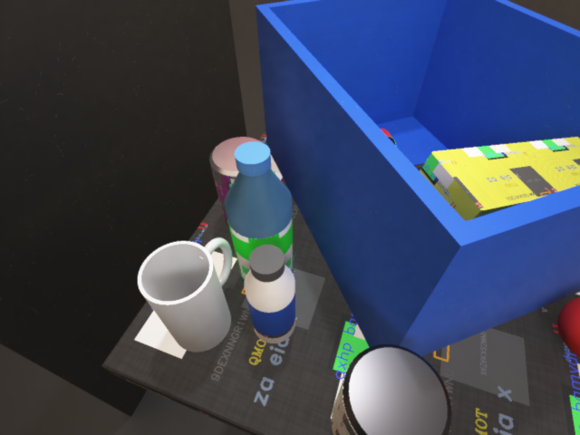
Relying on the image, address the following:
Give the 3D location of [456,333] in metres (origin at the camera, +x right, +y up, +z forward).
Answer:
(0.165, -0.115, 0.335)

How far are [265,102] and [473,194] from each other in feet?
1.130

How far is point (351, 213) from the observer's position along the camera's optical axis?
1.025ft

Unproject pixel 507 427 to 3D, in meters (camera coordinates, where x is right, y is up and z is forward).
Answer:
(0.201, -0.195, 0.314)

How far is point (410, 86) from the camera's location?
59.1 cm

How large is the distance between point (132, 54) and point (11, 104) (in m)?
0.244

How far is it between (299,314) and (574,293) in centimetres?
32.2

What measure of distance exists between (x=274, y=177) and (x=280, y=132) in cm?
19.5

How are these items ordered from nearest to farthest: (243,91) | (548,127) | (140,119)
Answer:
(548,127) < (140,119) < (243,91)

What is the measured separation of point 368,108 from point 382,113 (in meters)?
0.037

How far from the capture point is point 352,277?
357 mm

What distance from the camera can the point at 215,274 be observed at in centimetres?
31.2

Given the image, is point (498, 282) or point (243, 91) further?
point (243, 91)

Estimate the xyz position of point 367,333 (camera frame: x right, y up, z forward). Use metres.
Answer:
(0.082, -0.122, 0.357)

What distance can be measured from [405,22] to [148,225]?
66.3cm

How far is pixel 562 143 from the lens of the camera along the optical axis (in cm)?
35.3

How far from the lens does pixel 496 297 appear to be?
0.938ft

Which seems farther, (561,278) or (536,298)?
(536,298)

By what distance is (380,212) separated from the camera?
258 mm

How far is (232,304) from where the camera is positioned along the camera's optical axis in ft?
1.311

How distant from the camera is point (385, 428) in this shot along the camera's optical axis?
221 mm

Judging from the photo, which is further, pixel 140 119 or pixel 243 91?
pixel 243 91

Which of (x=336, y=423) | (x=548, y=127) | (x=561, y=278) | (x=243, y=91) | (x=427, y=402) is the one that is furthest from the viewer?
(x=243, y=91)
